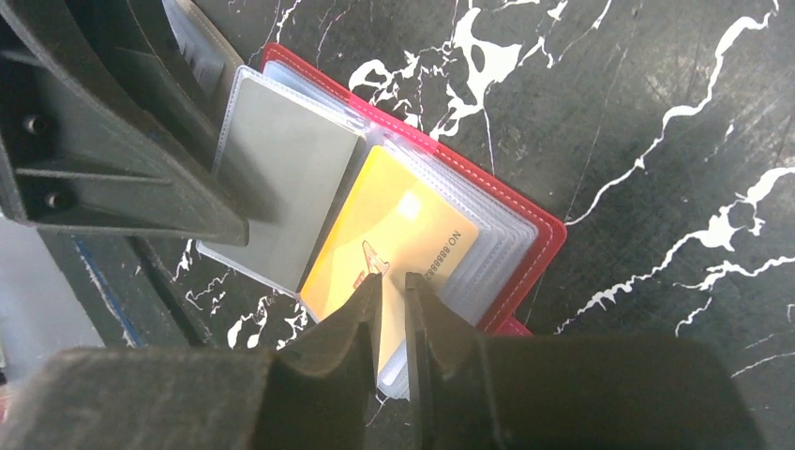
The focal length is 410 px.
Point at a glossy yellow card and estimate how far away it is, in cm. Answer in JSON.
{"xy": [401, 233], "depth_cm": 15.4}
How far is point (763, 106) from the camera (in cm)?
10.6
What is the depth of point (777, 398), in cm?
11.5
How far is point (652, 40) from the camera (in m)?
0.117
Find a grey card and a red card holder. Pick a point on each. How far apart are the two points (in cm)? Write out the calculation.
Grey card: pixel (285, 149), depth ≈ 16.5 cm
Red card holder: pixel (498, 322), depth ≈ 15.7 cm
Gap in the image plane ≈ 10.9 cm
Depth gap = 16.5 - 15.7 = 0.8 cm
Total distance = √(gap in the image plane² + depth gap²) = √(10.9² + 0.8²) = 10.9 cm
